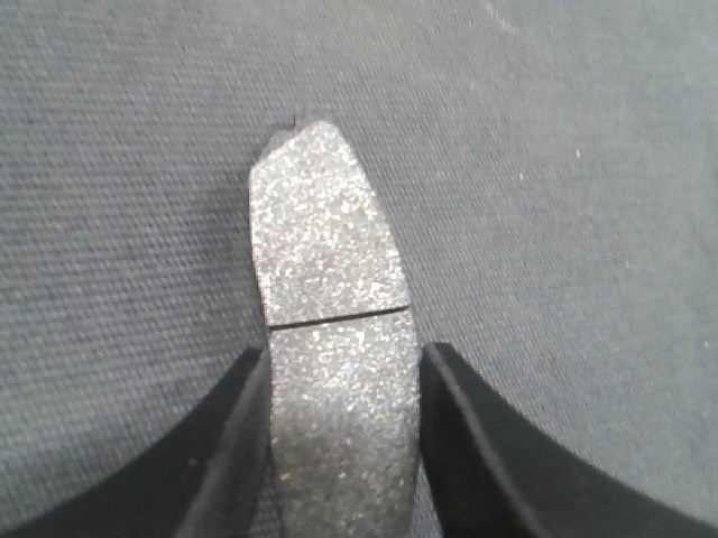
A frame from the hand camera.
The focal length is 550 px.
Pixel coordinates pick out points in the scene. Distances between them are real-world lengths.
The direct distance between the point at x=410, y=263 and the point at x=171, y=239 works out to seven centimetres.
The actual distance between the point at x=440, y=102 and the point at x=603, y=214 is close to seven centimetres.
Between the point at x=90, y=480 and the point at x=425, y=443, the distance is eight centimetres.
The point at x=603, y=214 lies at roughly twenty centimetres from the camera.
